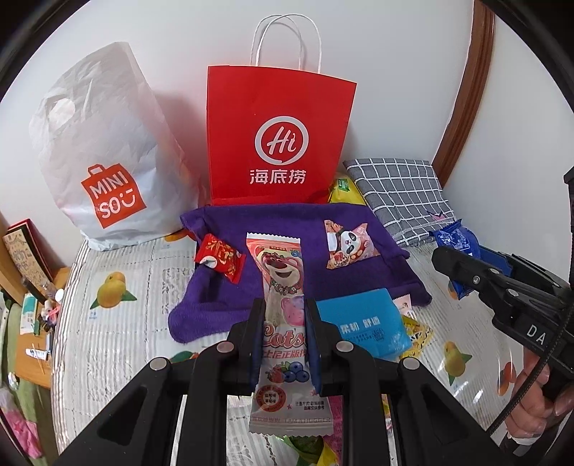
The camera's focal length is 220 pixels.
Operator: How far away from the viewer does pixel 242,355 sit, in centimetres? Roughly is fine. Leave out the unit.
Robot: 7
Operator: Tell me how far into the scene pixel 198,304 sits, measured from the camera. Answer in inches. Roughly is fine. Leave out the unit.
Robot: 9
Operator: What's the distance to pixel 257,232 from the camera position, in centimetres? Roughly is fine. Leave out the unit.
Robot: 38
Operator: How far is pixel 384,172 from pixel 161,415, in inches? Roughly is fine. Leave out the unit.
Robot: 22
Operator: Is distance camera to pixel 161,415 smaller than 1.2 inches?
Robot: No.
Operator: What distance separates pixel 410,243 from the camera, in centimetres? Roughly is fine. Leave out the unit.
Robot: 39
